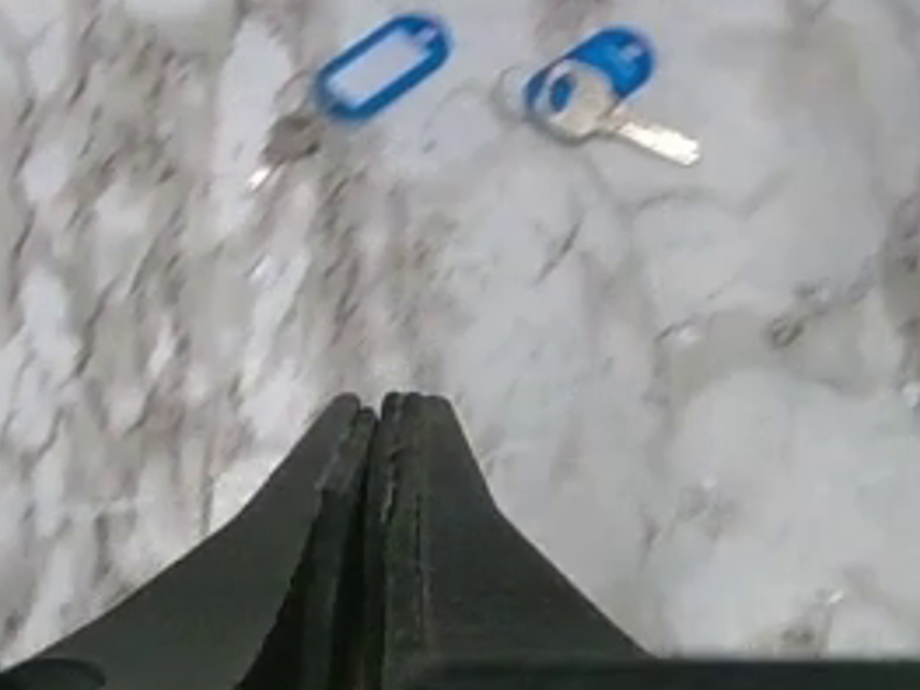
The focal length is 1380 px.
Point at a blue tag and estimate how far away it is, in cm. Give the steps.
Pixel: (411, 47)
Edges: (323, 107), (442, 27)
Span in the image = sqrt((442 - 323)^2 + (107 - 27)^2) = 143 px
Real span: about 4.7 cm
Distance = focal length * real span / span in the image = 1380 * 4.7 / 143 = 45.4 cm
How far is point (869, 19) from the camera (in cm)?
45.6
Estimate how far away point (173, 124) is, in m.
0.412
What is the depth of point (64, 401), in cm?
37.1
